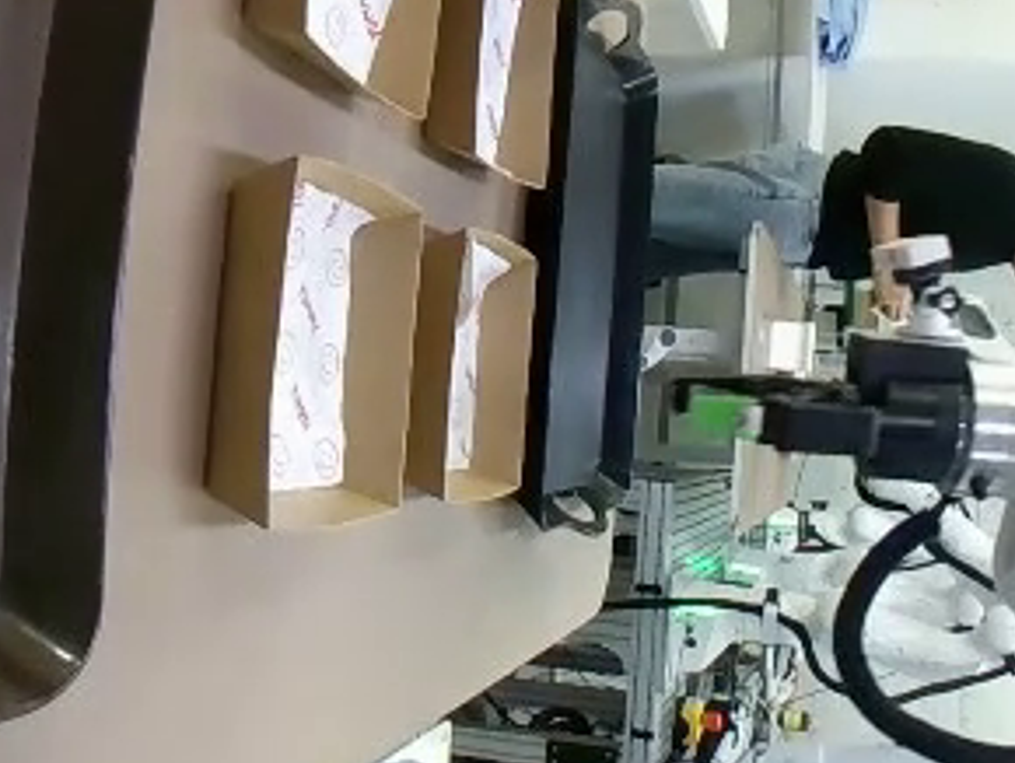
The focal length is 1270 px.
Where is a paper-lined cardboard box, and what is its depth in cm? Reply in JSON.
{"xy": [509, 299], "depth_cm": 78.7}
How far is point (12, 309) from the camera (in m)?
0.346
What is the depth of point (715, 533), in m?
2.944
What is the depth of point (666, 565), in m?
2.576
